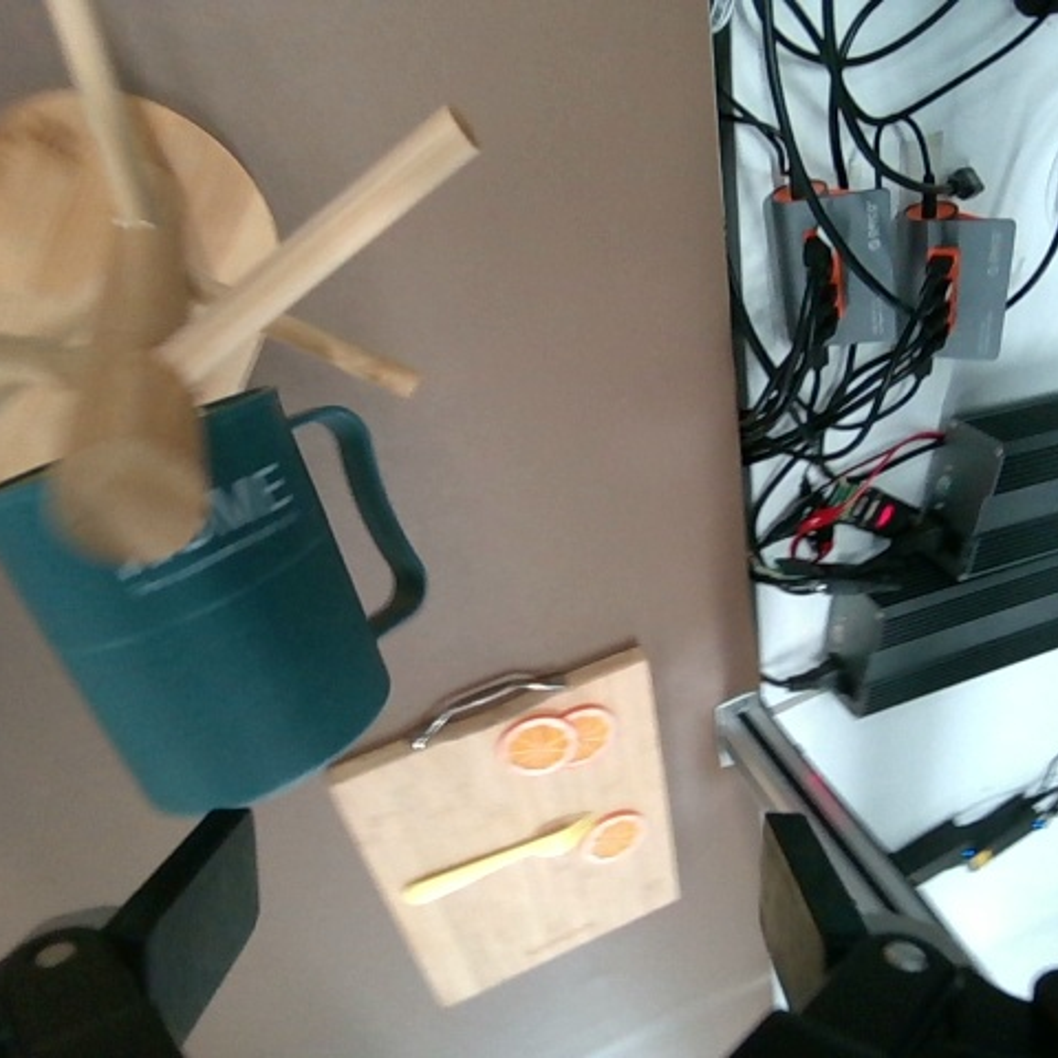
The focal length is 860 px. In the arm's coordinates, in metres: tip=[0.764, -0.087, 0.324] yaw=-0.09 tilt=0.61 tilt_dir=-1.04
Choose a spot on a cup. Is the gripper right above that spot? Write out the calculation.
Cup: pixel (225, 662)
Spot straight below the gripper: (285, 331)
Gap right in the image ~ -0.045 m
Gap up in the image ~ 0.015 m, ignoring height (the point only appears below the landing spot because of the viewpoint)
Image right, in the arm's axes = (cos(yaw), sin(yaw)) = (cos(-0.09), sin(-0.09)) = (0.996, -0.090)
Image up, in the arm's axes = (-sin(yaw), cos(yaw)) = (0.090, 0.996)
Move = gap right * image right + gap up * image up = -0.045 * (0.996, -0.090) + 0.015 * (0.090, 0.996) = (-0.043, 0.019) m
Target = tip + move = (0.764, -0.087) + (-0.043, 0.019) = (0.721, -0.068) m
Length of the move = sqrt((-0.043)**2 + 0.019**2) = 0.047 m
Lined up (within 0.02 m)? 0.047 >= 0.02, so no
